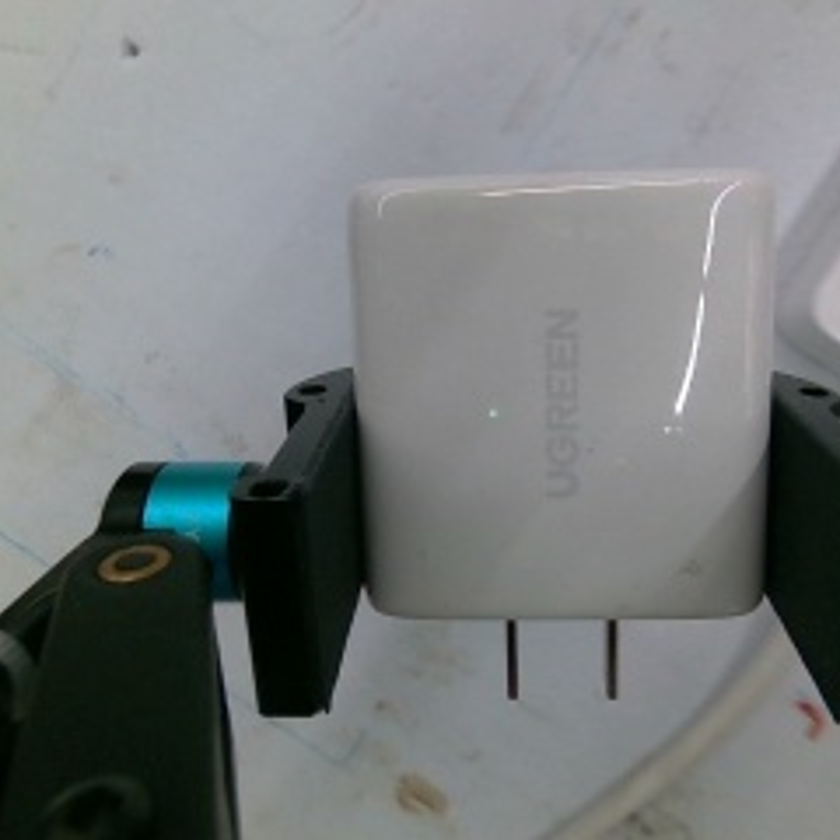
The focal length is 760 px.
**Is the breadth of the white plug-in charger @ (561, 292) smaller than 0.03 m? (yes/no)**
No

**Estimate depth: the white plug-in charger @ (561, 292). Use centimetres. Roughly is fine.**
Approx. 8 cm

